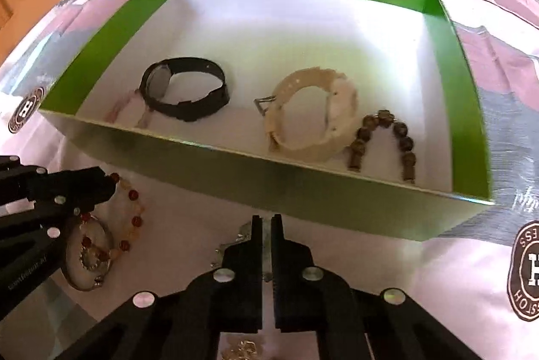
<question>To get to the cream watch at (341, 100), must the black watch at (156, 77) move right or left in the picture?</question>
<answer>Right.</answer>
<question>Given a 40 millimetres finger opening, is the cream watch at (341, 100) narrow enough?</question>
<answer>No.</answer>
